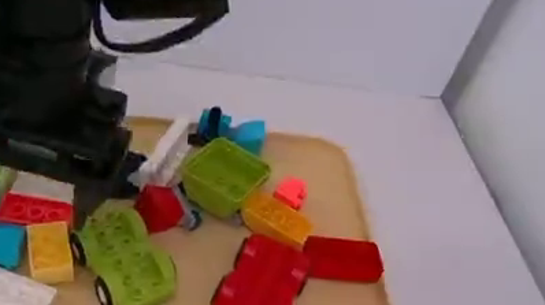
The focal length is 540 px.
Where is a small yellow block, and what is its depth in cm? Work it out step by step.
Pixel: (51, 261)
Opposite edges: (29, 255), (70, 250)
Apparent size = sqrt((70 - 29)^2 + (255 - 250)^2) = 41 px
Actual size ≈ 3.2 cm
Depth = focal length * actual size / apparent size = 540 * 3.2 / 41 = 42.1 cm
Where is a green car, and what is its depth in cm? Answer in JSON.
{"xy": [136, 272], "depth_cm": 42.2}
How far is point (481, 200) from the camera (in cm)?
59.0
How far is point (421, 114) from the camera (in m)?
0.69
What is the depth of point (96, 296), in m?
0.43
